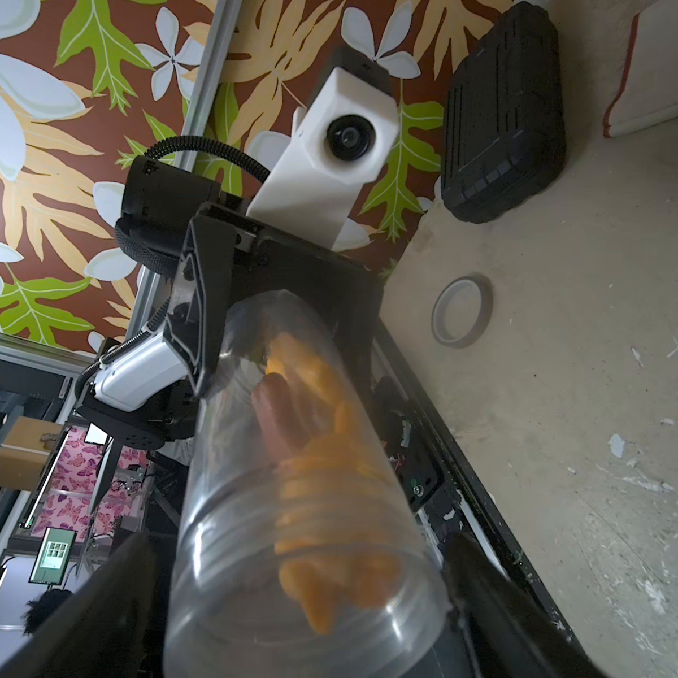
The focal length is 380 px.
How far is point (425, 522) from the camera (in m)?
0.477
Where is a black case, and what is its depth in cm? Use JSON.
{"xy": [504, 156], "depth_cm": 43.4}
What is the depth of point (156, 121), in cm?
57.5
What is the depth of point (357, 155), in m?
0.173
